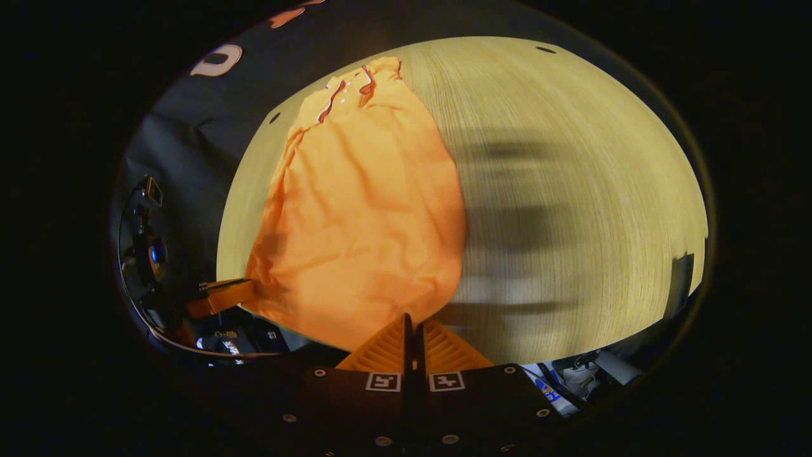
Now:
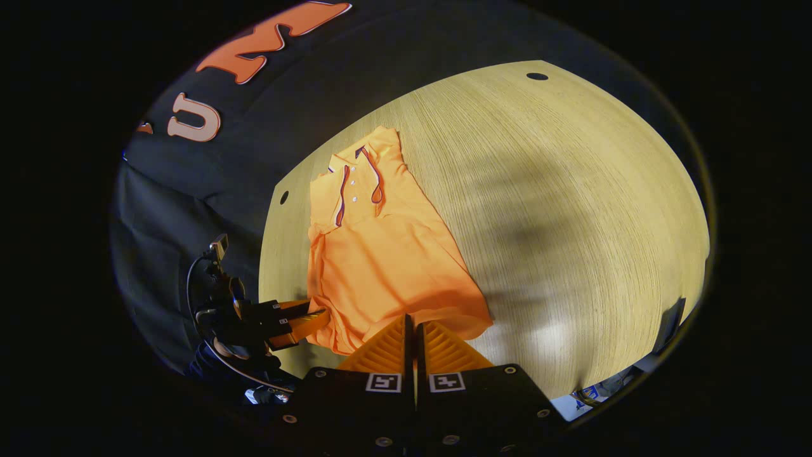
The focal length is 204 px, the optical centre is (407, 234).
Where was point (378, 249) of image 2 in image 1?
[352, 131]
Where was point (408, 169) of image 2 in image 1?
[401, 80]
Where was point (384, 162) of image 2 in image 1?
[380, 74]
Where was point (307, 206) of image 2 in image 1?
[294, 116]
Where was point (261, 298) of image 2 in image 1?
[226, 213]
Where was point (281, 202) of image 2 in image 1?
[271, 122]
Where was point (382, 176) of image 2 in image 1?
[375, 80]
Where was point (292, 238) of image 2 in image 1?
[272, 146]
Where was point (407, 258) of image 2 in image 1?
[379, 134]
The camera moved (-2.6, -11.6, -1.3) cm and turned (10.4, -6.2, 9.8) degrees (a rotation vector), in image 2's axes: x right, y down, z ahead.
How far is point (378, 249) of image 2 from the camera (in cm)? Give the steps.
In image 1: (352, 131)
Lens distortion: too large to triangulate
Depth ~ 26.8 cm
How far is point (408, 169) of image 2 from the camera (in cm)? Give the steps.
In image 1: (401, 80)
Lens distortion: too large to triangulate
Depth ~ 30.1 cm
